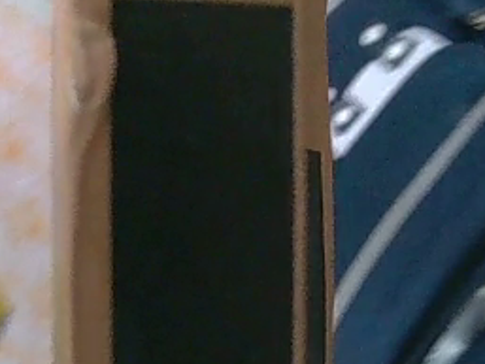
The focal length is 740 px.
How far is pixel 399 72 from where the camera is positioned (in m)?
0.528

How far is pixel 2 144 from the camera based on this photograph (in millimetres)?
848

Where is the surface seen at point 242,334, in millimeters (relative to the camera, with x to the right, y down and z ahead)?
(0, 10, 50)

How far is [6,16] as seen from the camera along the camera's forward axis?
0.866m

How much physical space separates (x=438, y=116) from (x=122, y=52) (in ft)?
1.428

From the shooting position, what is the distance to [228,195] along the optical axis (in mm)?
51

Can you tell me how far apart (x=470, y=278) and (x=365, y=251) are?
0.094 metres

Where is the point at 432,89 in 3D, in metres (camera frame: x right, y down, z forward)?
(0.121, -0.059, 0.483)

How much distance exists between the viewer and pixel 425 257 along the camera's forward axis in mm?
418

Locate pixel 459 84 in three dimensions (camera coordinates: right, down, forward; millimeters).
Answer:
(133, -60, 467)

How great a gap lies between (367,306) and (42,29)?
61.0 centimetres

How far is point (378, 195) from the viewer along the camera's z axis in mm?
477

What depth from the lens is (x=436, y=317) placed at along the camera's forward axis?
38.1 centimetres

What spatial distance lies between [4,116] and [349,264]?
537 millimetres

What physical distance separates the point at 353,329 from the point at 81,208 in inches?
15.84

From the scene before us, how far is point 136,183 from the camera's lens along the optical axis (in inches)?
1.95

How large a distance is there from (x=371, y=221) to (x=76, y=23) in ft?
1.415

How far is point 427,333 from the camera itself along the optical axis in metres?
0.381
